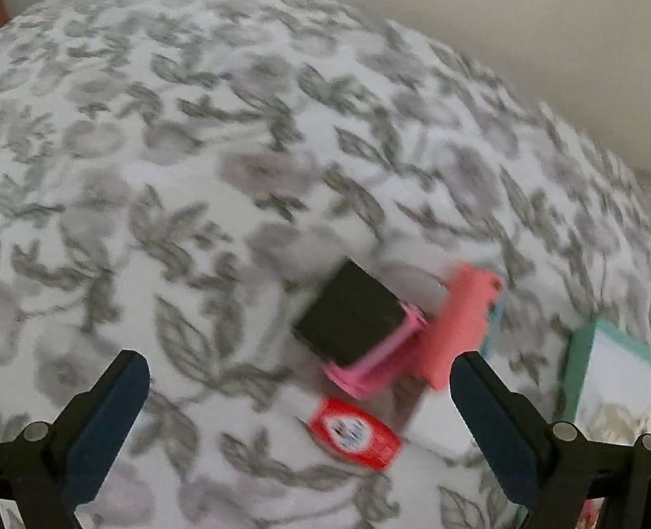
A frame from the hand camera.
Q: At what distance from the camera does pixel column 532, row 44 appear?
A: 33.8 centimetres.
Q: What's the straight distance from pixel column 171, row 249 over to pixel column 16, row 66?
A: 38.3 centimetres.
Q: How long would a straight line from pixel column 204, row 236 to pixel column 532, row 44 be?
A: 43.6 centimetres.
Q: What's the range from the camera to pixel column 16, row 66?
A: 28.9 centimetres.
